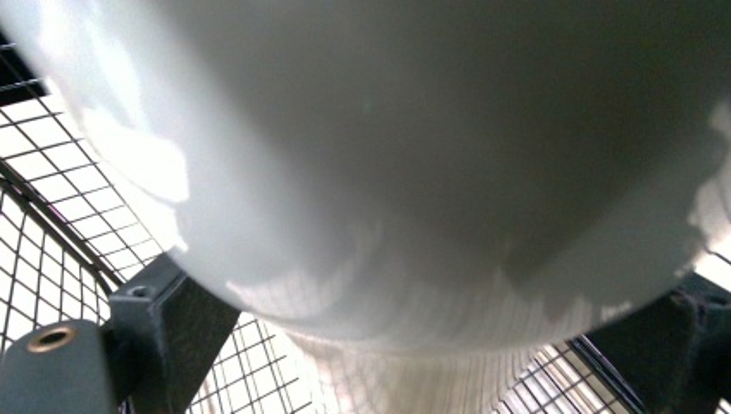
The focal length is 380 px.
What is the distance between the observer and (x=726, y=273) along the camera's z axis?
0.700ft

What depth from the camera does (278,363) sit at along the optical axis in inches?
7.44

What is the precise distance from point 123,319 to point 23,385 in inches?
0.49

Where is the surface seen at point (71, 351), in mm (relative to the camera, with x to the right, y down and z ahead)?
(-39, 19, 50)

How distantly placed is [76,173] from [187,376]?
315 mm

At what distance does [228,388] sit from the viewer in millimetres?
182

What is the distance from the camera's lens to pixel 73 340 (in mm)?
52

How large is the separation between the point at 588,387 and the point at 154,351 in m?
0.189

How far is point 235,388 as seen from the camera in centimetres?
18.2

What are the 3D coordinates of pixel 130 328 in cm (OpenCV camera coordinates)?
(-3.6, 1.9, 5.7)

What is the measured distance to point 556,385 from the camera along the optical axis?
17.4cm

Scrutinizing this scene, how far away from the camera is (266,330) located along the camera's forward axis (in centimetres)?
20.1

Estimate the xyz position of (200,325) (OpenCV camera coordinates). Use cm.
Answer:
(-3.1, 2.2, 7.0)

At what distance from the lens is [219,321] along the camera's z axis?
0.079 meters

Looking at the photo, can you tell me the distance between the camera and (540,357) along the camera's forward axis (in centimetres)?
18.3
